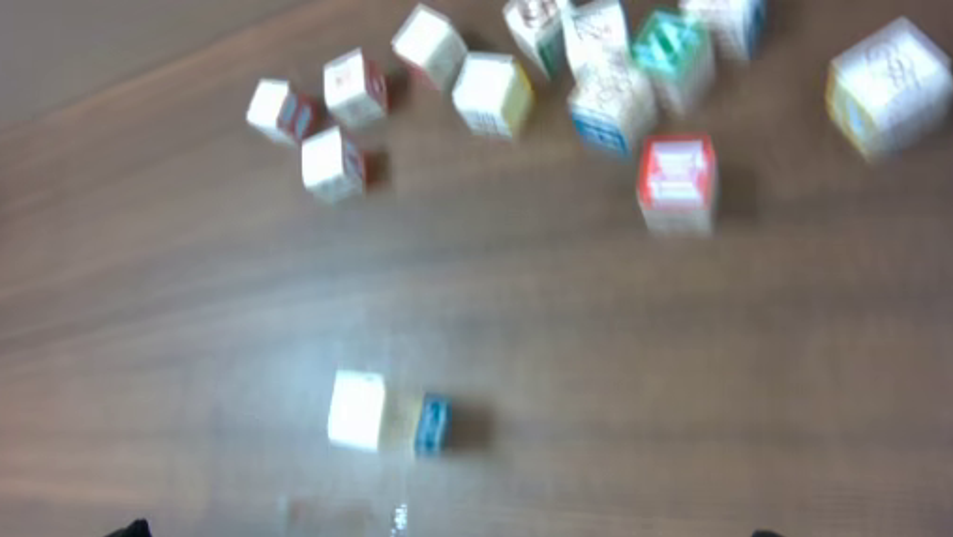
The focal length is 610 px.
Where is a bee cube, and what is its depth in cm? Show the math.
Pixel: (284, 115)
Endpoints: (253, 98), (312, 127)
Size in the image = √((312 - 253)² + (127 - 98)²) = 66 px
Actual size ≈ 4.6 cm
Depth = focal length · actual size / size in the image = 610 · 4.6 / 66 = 42.5 cm
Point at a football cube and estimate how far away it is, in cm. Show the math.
Pixel: (332, 160)
Endpoints: (333, 128), (333, 201)
Size in the image = 201 - 128 = 73 px
Actual size ≈ 4.8 cm
Depth = focal length · actual size / size in the image = 610 · 4.8 / 73 = 40.1 cm
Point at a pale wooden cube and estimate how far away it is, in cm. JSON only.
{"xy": [892, 83], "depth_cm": 24.8}
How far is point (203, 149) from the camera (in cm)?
49.8
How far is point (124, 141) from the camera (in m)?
0.56
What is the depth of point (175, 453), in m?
0.43
